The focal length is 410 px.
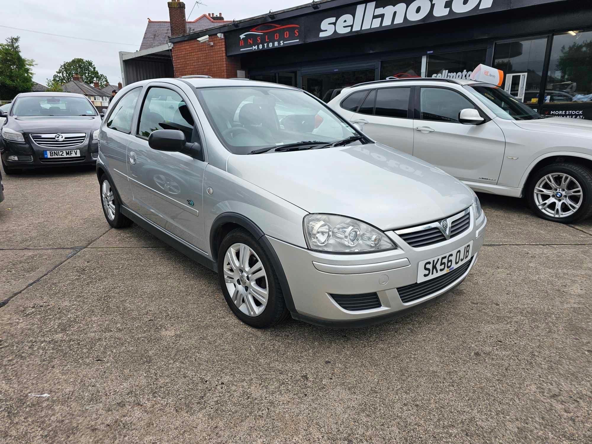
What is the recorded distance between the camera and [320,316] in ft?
7.63

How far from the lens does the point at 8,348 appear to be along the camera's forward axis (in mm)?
2537

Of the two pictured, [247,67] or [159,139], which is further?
[247,67]

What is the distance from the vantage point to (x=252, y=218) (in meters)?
2.47

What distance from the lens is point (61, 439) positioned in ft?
6.13

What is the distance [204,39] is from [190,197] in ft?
40.1

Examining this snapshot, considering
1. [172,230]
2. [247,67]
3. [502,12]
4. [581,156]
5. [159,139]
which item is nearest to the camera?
[159,139]

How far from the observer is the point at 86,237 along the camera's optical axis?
4.59m

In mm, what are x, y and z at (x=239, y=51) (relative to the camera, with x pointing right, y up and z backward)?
(-1782, 5374, -12938)

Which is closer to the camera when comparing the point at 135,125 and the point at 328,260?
the point at 328,260

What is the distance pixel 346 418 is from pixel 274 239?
0.99 metres

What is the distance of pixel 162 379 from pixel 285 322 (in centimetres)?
87

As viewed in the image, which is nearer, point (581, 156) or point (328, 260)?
point (328, 260)

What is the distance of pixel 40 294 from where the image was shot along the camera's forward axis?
3.25 meters

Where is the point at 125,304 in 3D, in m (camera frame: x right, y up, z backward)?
(-1.28, -0.62, -3.09)

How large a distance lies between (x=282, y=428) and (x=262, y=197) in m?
1.23

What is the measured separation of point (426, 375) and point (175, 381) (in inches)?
54.3

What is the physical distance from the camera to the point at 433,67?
9586 millimetres

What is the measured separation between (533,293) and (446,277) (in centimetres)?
112

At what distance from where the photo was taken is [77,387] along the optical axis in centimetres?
220

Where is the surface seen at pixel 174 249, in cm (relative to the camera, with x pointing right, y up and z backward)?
(-123, -27, -416)

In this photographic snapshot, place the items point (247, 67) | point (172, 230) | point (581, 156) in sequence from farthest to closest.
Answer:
point (247, 67)
point (581, 156)
point (172, 230)

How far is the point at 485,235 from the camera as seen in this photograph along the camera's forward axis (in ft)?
14.9
